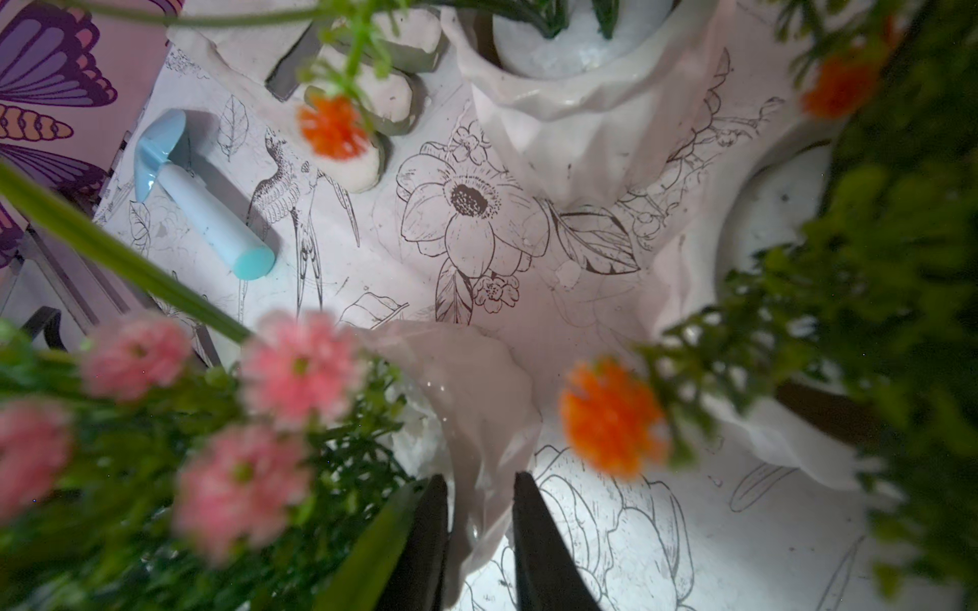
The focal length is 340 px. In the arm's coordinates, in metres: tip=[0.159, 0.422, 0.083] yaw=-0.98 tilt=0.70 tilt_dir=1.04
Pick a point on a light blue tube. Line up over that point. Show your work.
Light blue tube: pixel (207, 195)
Going straight down, the gripper lands at: (481, 495)
Offset right in the picture ≈ -0.217 m
Offset up in the picture ≈ 0.136 m
Picture right, in the arm's axes = (cos(yaw), sin(yaw)) = (cos(-0.98), sin(-0.98)) = (0.557, -0.830)
Picture up, in the arm's axes = (-sin(yaw), cos(yaw)) = (0.830, 0.557)
Move = offset right × picture right + offset up × picture up = -0.217 × (0.557, -0.830) + 0.136 × (0.830, 0.557) = (-0.008, 0.256) m
Goal = tip + move = (0.159, 0.422) + (-0.008, 0.256) = (0.151, 0.678) m
Length of the move = √((-0.008)² + 0.256²) = 0.256 m
Lined up before the move (within 0.02 m)? 0.256 ≥ 0.02, so no
